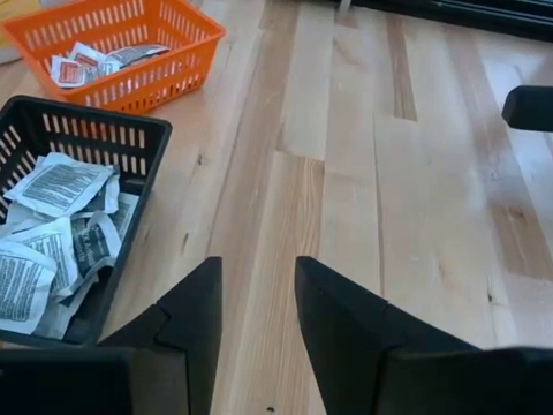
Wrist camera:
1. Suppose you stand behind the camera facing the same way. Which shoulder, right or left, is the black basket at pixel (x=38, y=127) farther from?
right
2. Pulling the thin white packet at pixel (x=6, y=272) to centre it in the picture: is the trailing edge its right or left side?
left
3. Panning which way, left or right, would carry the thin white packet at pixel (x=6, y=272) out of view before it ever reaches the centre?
right
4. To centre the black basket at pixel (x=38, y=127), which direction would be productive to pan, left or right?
left
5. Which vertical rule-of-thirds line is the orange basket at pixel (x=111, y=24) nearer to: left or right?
left
